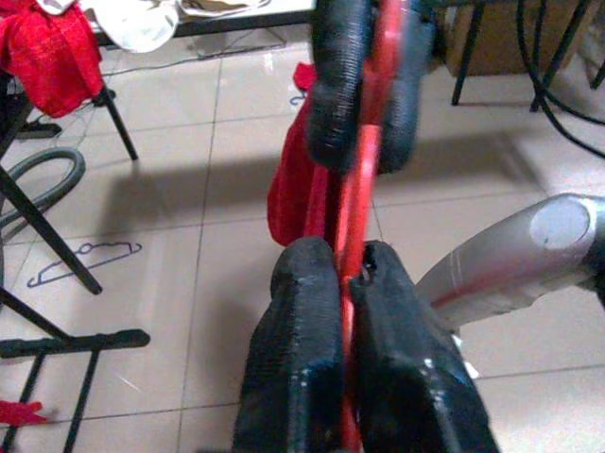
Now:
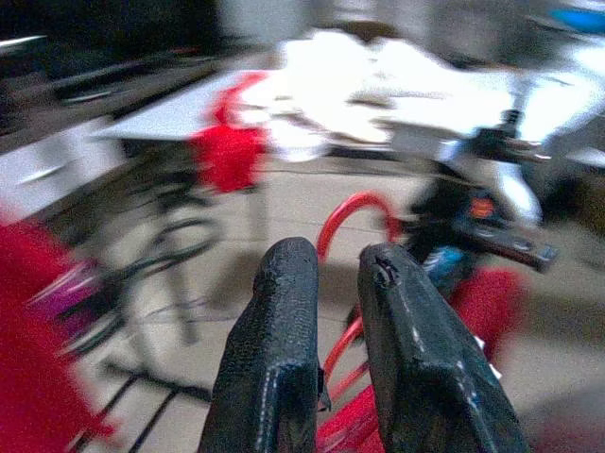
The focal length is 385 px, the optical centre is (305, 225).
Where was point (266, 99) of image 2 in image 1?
out of view
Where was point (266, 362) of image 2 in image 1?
on the gripper
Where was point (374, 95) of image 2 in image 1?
out of view
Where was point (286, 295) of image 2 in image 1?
on the gripper
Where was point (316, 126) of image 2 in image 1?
out of view
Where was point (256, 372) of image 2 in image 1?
on the gripper
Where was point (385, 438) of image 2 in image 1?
on the gripper
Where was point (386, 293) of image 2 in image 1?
on the gripper
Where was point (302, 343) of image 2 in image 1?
on the gripper
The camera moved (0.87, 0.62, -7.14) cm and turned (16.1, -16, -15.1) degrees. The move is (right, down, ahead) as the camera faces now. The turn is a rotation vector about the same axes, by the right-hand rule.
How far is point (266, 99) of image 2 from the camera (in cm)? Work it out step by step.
In image 1: out of view, so can't triangulate
Depth: about 72.8 cm
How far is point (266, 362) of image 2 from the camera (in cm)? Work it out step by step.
In image 1: it moves with the camera, so can't triangulate
Depth: about 5.8 cm
